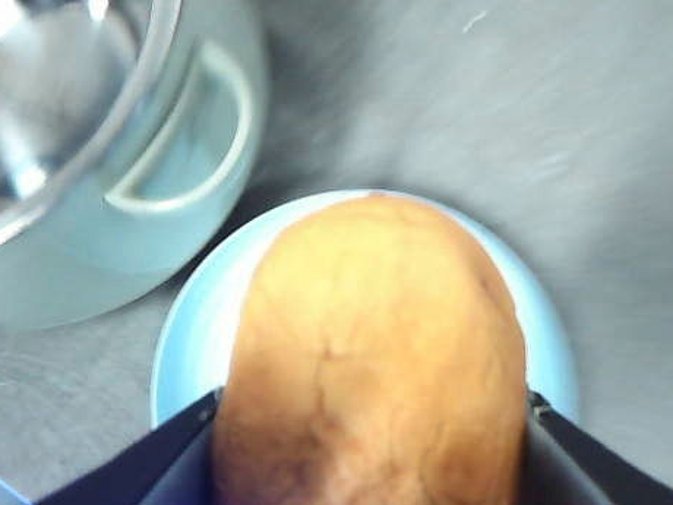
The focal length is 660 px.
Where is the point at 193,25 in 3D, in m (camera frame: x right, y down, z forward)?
(-0.054, -0.087, 0.260)

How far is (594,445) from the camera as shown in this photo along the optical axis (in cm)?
10.2

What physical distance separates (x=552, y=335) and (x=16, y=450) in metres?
0.287

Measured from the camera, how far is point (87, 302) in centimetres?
32.3

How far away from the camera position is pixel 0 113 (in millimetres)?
384

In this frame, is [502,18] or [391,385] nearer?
[391,385]

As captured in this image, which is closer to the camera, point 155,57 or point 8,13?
point 155,57

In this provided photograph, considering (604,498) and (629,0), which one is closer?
(604,498)

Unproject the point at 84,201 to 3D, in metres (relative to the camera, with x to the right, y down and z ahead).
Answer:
(-0.095, -0.019, 0.255)

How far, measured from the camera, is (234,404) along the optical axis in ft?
0.344

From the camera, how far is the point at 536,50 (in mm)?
359

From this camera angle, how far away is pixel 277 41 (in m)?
0.382

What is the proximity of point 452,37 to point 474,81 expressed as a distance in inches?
1.14

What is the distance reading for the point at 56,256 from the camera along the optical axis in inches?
10.81

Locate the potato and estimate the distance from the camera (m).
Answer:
(372, 397), 0.093 m

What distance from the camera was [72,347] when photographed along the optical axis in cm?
36.7

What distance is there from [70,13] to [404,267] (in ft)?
1.153

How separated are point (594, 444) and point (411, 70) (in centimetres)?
29.4
